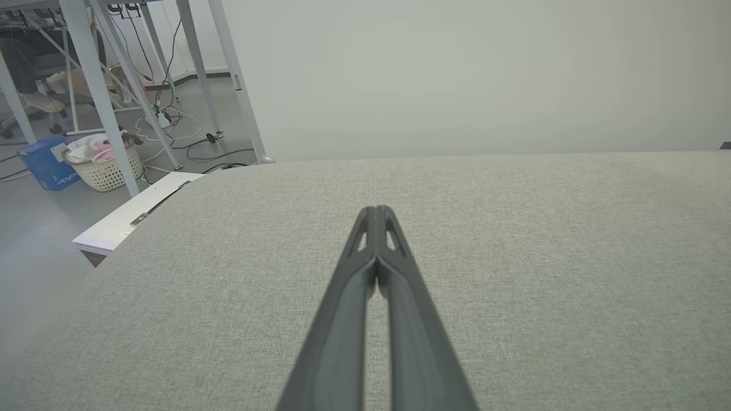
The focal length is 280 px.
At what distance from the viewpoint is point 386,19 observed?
1.760ft

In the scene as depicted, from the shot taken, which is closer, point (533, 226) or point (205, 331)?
point (205, 331)

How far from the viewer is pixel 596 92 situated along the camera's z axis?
570 mm

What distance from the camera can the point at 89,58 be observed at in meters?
0.770

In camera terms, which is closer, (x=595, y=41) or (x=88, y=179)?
(x=595, y=41)

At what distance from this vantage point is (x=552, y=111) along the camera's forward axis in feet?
1.986

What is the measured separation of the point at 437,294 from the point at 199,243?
0.274 meters

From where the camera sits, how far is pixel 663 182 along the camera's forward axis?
357mm

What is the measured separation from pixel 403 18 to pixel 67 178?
1668 millimetres

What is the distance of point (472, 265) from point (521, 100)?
19.52 inches

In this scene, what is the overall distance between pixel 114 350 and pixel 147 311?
0.037 m

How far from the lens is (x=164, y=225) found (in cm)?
36.7

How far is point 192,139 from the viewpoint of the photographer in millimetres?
1601

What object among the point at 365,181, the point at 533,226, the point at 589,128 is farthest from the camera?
the point at 589,128

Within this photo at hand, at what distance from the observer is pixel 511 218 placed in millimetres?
311

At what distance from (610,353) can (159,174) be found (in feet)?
5.172

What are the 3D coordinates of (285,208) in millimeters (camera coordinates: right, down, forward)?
(-103, 17, 363)

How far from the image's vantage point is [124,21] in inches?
80.50

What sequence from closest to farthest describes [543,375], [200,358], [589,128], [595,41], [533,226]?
[543,375] < [200,358] < [533,226] < [595,41] < [589,128]

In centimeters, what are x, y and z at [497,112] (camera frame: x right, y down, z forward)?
(30.0, -18.7, 62.1)

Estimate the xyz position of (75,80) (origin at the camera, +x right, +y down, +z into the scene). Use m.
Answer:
(-2.041, -0.814, 1.846)

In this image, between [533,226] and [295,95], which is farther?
[295,95]

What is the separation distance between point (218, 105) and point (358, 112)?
1878 mm
